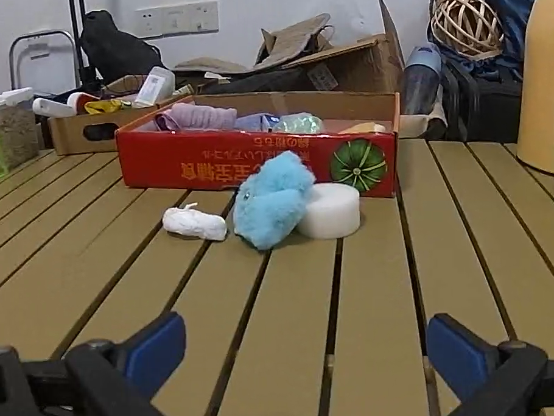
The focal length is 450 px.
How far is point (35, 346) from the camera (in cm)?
25.9
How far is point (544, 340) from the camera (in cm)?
25.4
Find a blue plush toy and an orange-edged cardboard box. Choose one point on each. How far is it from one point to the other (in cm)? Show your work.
Blue plush toy: pixel (270, 203), depth ≈ 36.8 cm
Orange-edged cardboard box: pixel (155, 159), depth ≈ 49.6 cm
Offset across the image ≈ 15.4 cm
Depth offset = 49.6 - 36.8 = 12.8 cm
Total distance = sqrt(offset across the image^2 + depth offset^2) = sqrt(15.4^2 + 12.8^2) = 20.0 cm
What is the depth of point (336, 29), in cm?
105.8
